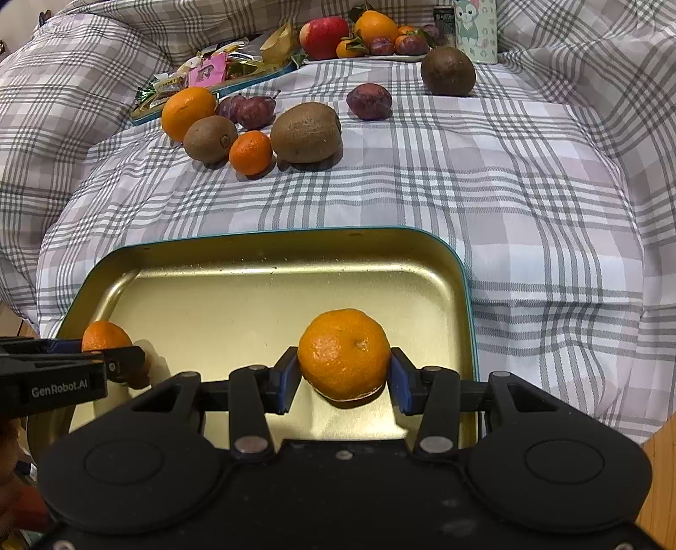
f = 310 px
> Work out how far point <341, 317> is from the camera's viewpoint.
Approx. 13.6 centimeters.
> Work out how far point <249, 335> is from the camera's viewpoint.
Approx. 20.0 centimeters.
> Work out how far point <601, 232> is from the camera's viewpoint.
Approx. 17.9 centimeters.
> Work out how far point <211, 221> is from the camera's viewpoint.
Approx. 23.4 centimeters.
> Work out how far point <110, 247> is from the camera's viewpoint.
Approx. 25.4 centimeters.
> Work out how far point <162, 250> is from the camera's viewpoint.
Approx. 22.9 centimeters.
